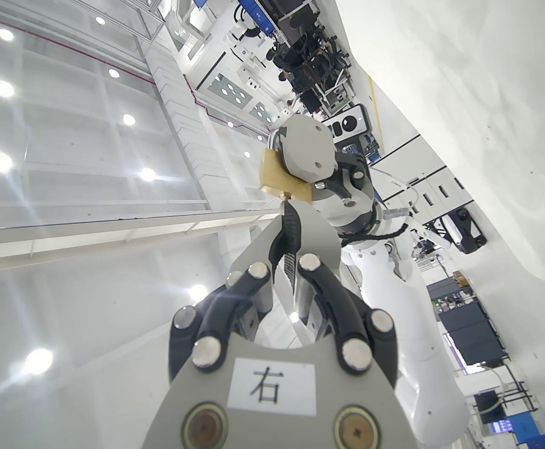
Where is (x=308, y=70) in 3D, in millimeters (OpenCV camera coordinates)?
(752, -2878, 3975)

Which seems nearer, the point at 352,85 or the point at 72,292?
the point at 72,292

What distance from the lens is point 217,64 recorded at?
5767 mm

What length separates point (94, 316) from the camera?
271.9 cm

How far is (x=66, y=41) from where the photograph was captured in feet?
13.07

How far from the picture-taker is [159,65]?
4.85 metres

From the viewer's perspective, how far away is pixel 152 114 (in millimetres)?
4745

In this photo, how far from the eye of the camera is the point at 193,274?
3865mm

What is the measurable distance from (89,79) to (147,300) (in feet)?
15.27

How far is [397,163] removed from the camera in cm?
200.3

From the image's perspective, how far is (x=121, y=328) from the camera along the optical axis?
9.451ft

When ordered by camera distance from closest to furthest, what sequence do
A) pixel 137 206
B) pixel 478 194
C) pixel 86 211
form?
pixel 478 194
pixel 86 211
pixel 137 206

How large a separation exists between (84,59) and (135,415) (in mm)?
6912

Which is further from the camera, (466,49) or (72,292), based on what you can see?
(72,292)

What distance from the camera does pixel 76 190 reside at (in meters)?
3.17

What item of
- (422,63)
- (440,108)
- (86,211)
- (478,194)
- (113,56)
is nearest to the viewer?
(422,63)

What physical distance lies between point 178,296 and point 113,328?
1015mm

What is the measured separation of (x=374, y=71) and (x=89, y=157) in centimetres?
470.0

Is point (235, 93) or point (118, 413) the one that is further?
point (235, 93)

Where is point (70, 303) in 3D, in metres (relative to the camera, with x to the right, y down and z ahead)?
(-2.739, 1.220, 2.594)

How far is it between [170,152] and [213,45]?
10.882 ft

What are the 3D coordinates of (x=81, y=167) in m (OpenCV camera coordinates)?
(-3.249, -0.808, 3.345)

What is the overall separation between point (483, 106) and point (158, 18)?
11.470 feet
